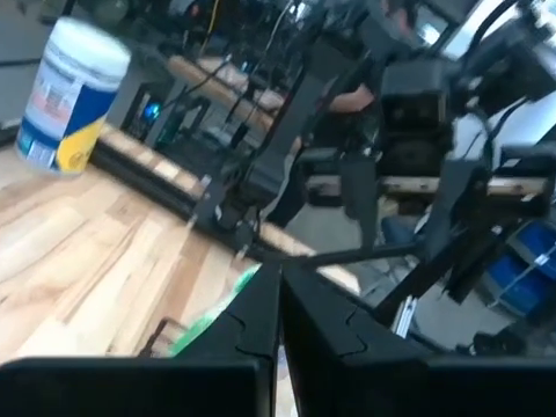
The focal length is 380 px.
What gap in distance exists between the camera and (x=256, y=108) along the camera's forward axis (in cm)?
187.4

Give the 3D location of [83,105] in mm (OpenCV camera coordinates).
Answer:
(-275, -145, 510)

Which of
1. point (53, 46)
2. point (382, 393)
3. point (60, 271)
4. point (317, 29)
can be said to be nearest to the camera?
point (382, 393)

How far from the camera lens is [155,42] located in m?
4.26

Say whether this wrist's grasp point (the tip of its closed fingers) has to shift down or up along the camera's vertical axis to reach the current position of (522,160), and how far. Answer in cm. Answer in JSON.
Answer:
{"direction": "up", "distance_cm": 5.3}

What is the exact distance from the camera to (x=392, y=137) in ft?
1.00

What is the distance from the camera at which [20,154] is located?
0.53 metres

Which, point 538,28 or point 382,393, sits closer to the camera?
point 382,393

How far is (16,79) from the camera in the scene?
2514 mm

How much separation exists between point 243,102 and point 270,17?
268.3 cm

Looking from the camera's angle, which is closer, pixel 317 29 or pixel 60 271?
pixel 60 271

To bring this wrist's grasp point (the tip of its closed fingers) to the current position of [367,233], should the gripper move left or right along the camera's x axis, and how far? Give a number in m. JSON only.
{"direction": "right", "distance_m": 0.062}

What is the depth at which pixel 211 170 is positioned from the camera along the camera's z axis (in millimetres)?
2637

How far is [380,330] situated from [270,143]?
58.3 centimetres

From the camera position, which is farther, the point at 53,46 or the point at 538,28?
the point at 53,46

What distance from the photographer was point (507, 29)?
1.014 feet

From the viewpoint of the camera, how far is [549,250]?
171.72 inches

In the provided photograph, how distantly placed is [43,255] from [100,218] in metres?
0.12

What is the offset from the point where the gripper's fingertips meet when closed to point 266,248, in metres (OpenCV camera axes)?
(-0.024, 0.058, 0.624)

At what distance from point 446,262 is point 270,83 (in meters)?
1.45

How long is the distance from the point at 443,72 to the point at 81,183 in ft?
1.77

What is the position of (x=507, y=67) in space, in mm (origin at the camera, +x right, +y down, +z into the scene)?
(178, -110, 307)

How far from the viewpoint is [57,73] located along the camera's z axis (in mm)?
483

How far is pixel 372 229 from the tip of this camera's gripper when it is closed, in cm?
17.5

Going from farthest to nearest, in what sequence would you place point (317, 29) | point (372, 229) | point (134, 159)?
point (134, 159) → point (317, 29) → point (372, 229)

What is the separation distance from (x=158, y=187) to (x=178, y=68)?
1285mm

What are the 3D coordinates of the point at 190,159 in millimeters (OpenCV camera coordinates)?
(-602, -336, 2534)
